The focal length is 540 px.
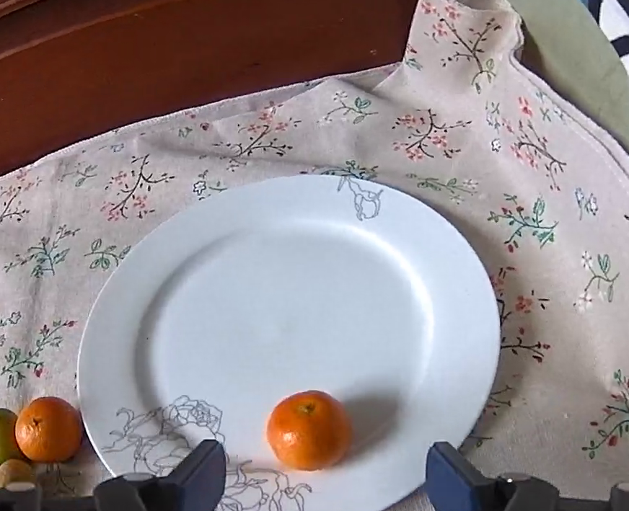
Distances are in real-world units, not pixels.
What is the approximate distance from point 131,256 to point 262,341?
0.097 metres

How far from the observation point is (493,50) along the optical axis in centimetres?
30.9

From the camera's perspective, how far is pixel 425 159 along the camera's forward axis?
33.6 centimetres

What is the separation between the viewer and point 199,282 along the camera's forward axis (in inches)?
11.26

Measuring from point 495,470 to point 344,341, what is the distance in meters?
0.092

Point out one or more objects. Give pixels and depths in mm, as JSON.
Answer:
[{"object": "white plate", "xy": [288, 246], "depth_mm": 294}, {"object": "floral cloth", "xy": [583, 303], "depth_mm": 242}, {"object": "dark wooden cabinet", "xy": [158, 22], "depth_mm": 344}, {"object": "small orange mandarin", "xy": [309, 429], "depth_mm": 196}]

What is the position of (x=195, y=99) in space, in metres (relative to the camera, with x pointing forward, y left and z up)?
(0.397, 0.091, 0.122)

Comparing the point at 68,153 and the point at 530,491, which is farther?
the point at 68,153

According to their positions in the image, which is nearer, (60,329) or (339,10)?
(60,329)

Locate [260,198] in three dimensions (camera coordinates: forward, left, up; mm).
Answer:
(312, 31, 34)

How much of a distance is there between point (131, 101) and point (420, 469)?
33.7cm

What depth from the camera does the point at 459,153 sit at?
1.100 feet

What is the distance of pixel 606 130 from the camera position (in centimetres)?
21.0

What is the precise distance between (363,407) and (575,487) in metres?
0.097

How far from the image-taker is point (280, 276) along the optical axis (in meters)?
0.280

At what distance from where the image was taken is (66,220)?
1.144 feet

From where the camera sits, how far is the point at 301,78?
1.289 feet

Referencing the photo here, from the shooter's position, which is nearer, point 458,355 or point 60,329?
point 458,355
